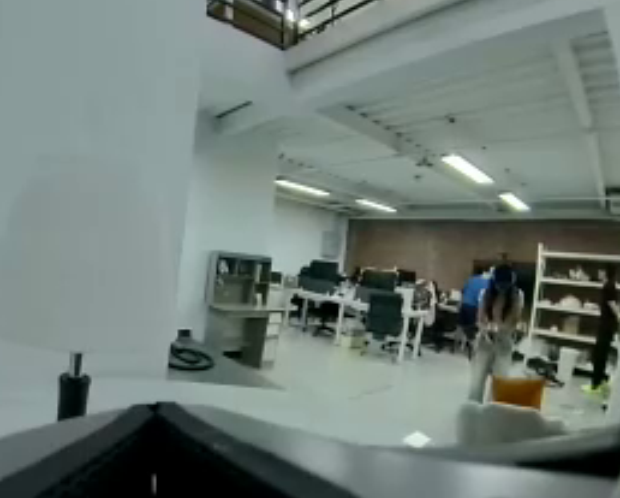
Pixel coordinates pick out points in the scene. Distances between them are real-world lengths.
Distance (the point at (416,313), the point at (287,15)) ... 13.2 ft
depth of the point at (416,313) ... 17.4 ft
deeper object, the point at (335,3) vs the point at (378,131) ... The point at (378,131)
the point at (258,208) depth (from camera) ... 14.6 ft
